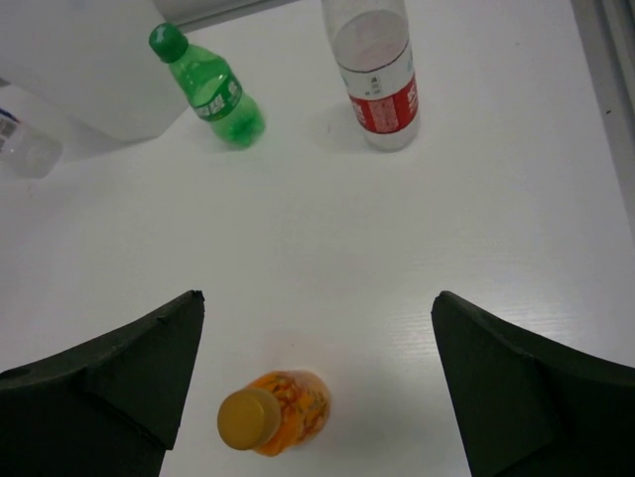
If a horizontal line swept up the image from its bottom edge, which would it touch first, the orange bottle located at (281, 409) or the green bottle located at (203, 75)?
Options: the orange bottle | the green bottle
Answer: the orange bottle
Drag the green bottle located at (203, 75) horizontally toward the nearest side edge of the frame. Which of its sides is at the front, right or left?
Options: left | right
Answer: left
